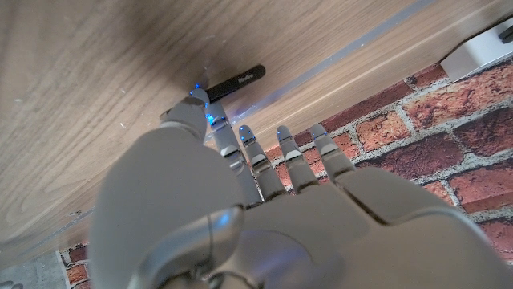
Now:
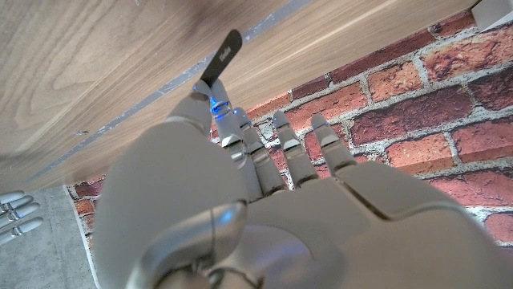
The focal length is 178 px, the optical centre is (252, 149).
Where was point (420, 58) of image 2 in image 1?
[402, 107]
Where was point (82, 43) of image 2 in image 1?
[73, 160]
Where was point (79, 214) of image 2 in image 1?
[71, 284]
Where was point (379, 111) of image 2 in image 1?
[372, 160]
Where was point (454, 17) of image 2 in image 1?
[426, 69]
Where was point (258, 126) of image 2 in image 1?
hidden
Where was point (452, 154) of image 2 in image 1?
[454, 204]
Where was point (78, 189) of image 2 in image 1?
[72, 253]
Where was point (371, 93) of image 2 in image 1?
[361, 143]
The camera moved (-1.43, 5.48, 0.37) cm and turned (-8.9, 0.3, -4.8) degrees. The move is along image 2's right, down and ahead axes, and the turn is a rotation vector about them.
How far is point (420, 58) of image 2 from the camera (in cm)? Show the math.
In image 1: (402, 107)
Lens distortion: small, but non-square pixels can throw off triangulation
Estimated depth ≈ 34.2 cm
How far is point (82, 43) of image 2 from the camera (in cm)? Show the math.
In image 1: (73, 160)
Lens distortion: small, but non-square pixels can throw off triangulation
Estimated depth ≈ 15.4 cm
